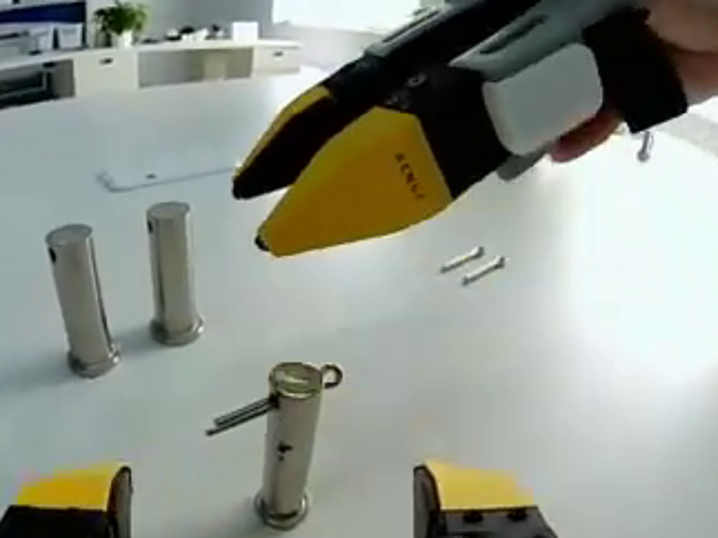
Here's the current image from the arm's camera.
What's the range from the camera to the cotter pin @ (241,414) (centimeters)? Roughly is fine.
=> Estimated at 11 centimeters.
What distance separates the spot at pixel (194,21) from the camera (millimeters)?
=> Close to 4825 millimeters.
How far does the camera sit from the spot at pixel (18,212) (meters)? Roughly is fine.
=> 0.31 meters, roughly.
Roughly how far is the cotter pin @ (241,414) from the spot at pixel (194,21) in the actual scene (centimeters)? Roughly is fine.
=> Close to 588 centimeters.
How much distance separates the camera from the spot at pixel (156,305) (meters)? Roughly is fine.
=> Maybe 0.20 meters.
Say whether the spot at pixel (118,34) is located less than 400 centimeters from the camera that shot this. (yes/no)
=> Yes
